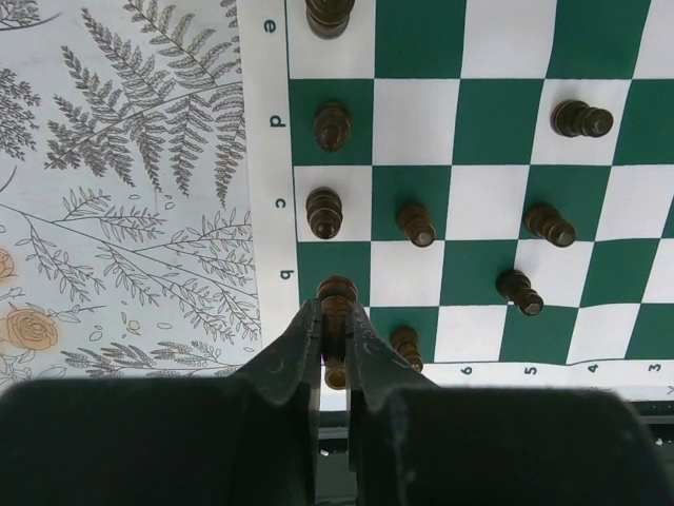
| Euclidean the dark brown pawn at 574,118–the board at 450,86 | 5.4 centimetres |
| length estimate for the dark brown pawn at 574,118 | 2.5 centimetres |
